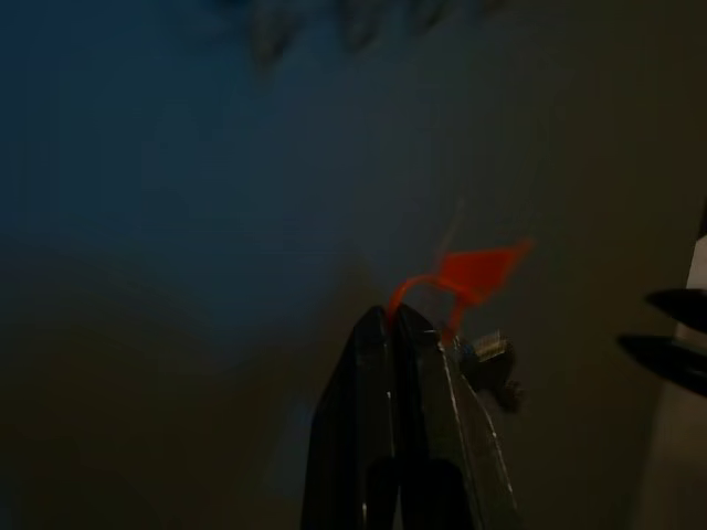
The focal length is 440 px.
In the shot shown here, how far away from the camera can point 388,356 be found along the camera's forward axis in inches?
3.29

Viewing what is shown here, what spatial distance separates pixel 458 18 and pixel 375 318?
173mm

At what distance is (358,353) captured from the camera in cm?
8.4

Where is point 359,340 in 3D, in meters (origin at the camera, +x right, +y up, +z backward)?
(0.001, -0.015, -0.087)

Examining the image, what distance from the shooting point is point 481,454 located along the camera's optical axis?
6.7 centimetres

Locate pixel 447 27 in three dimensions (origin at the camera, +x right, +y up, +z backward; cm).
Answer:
(4.3, 11.0, -20.1)

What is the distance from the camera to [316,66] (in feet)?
0.563

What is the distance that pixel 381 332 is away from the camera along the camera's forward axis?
0.293 ft

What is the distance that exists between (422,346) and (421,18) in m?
0.168

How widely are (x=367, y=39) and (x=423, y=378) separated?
15.4 centimetres

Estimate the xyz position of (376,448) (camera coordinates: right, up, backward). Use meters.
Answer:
(0.004, -0.029, -0.069)

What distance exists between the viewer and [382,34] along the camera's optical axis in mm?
185

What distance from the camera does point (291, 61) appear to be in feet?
0.543

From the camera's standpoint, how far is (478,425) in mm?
71

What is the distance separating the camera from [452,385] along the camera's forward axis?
0.248 feet
